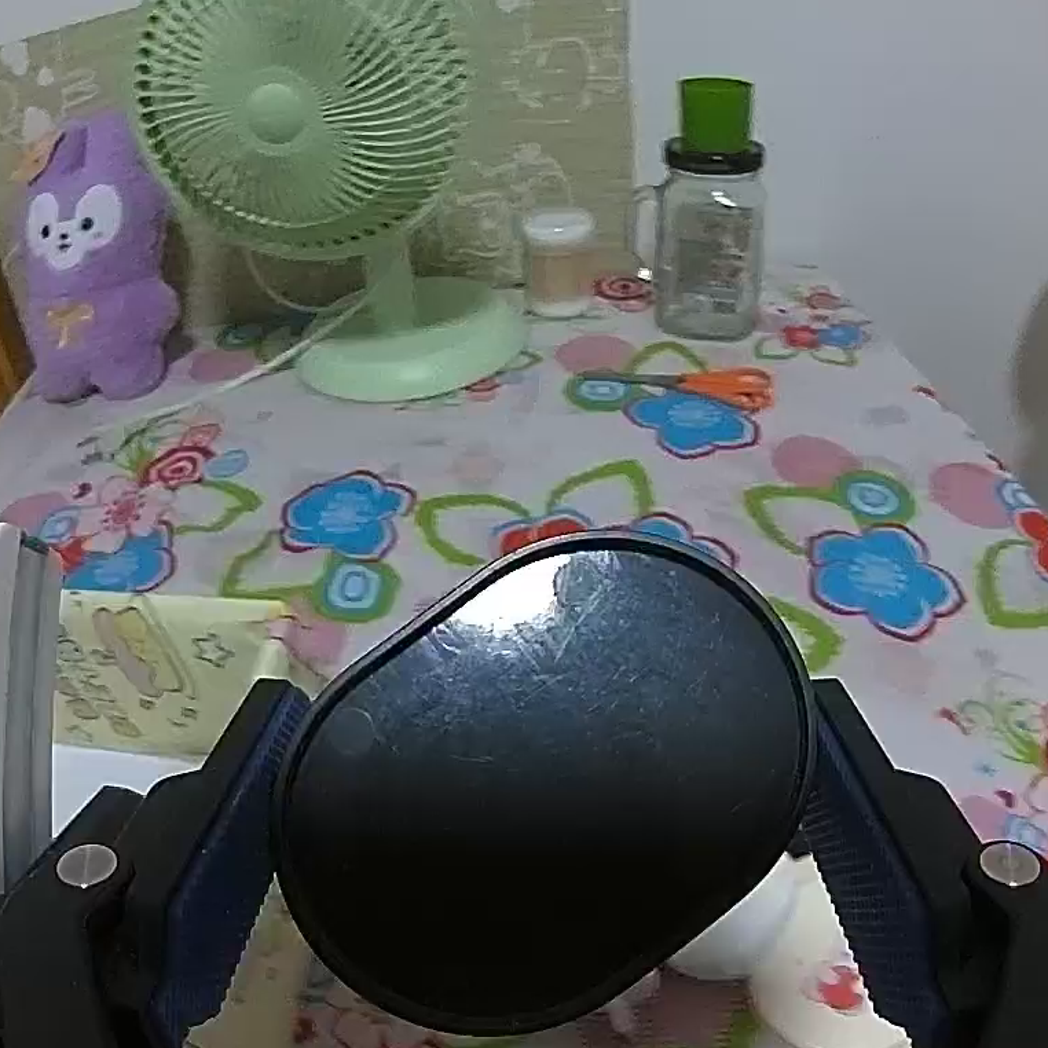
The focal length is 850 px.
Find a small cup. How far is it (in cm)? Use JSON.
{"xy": [557, 233], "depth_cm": 61.9}
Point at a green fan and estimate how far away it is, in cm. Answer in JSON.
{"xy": [306, 47], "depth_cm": 39.2}
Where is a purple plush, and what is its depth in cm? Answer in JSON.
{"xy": [99, 301], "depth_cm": 55.7}
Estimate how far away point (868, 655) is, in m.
0.357
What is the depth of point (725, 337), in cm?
60.8
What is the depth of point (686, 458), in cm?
49.0
